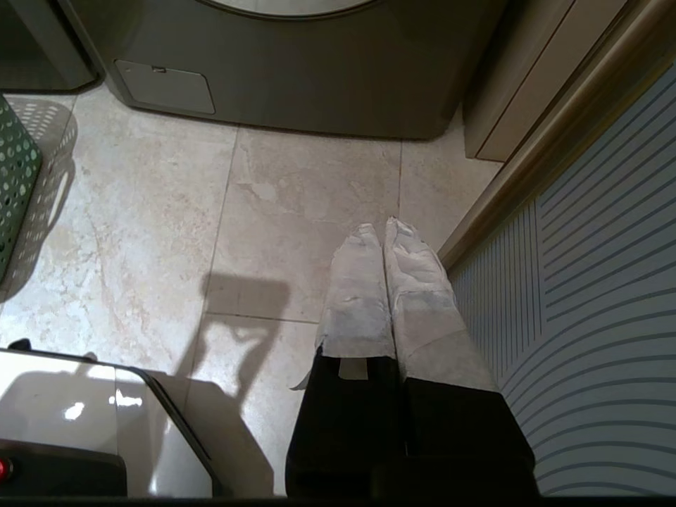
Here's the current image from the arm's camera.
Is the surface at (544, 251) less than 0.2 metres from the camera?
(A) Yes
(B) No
B
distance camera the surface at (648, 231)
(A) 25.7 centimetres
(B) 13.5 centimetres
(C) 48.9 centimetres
A
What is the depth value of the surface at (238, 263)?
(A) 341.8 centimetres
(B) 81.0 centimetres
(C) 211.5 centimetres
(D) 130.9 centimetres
B
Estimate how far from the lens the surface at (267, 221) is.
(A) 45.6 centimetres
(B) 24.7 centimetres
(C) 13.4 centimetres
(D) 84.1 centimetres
D
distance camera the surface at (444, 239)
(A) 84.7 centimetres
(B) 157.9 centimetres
A
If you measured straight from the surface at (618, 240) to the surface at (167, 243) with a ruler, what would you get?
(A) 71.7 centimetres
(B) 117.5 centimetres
A
